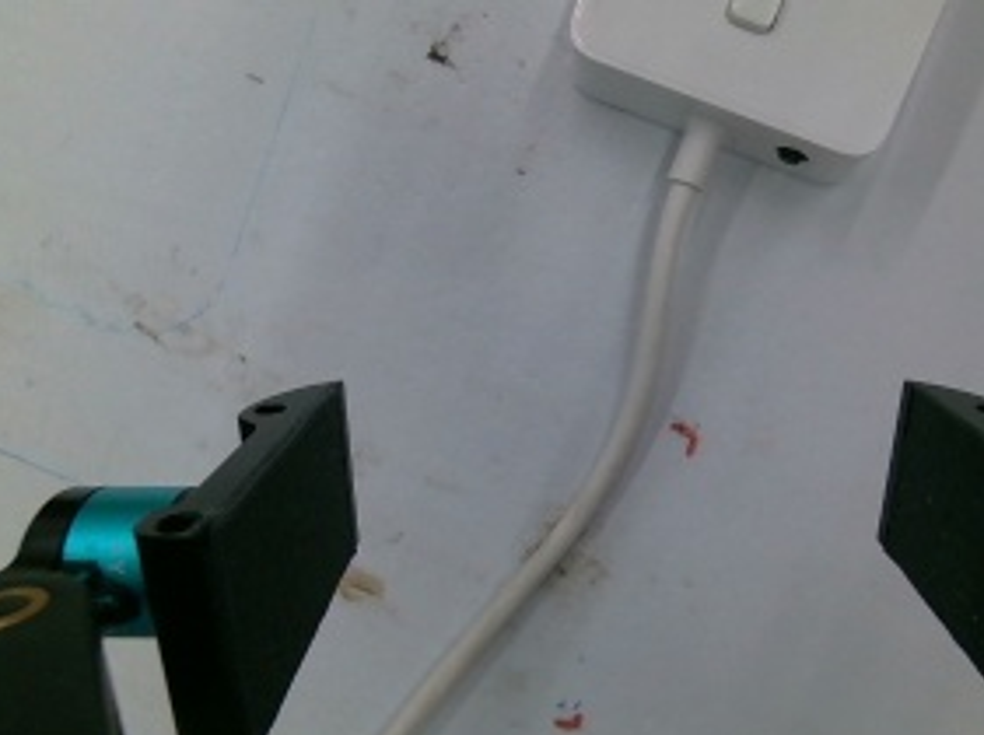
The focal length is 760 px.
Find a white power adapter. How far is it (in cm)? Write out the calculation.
Location: (793, 68)
Edge pixels: (586, 91), (905, 91)
Span in pixels = 905 - 586 = 319 px
Physical span ≈ 8.3 cm
Distance = focal length × physical span / span in pixels = 760 × 8.3 / 319 = 19.8 cm
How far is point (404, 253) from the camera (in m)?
0.231
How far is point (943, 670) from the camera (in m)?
0.226
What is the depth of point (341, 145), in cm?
23.0
